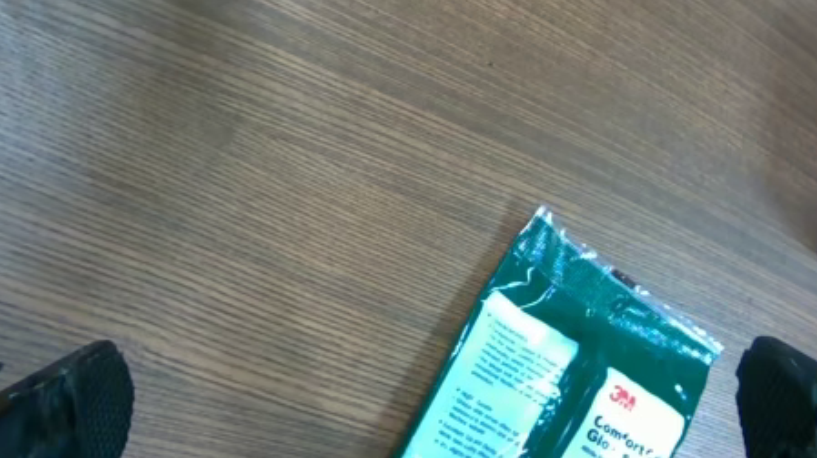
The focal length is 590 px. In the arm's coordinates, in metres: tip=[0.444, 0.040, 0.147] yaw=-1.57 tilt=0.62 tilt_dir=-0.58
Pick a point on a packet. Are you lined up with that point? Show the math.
Packet: at (564, 397)
Spot straight below the gripper: (293, 266)
Offset right in the picture ≈ 0.123 m
Offset up in the picture ≈ -0.063 m
Picture right, in the arm's axes = (cos(yaw), sin(yaw)) = (cos(-1.57), sin(-1.57)) = (0.001, -1.000)
Picture up, in the arm's axes = (-sin(yaw), cos(yaw)) = (1.000, 0.001)
Move = offset right * picture right + offset up * picture up = 0.123 * (0.001, -1.000) + (-0.063) * (1.000, 0.001) = (-0.063, -0.123) m
Target = tip + move = (0.444, 0.040) + (-0.063, -0.123) = (0.381, -0.083) m
Length of the move = sqrt((-0.063)^2 + (-0.123)^2) = 0.138 m
Lined up (within 0.02 m)? 0.138 >= 0.02, so no
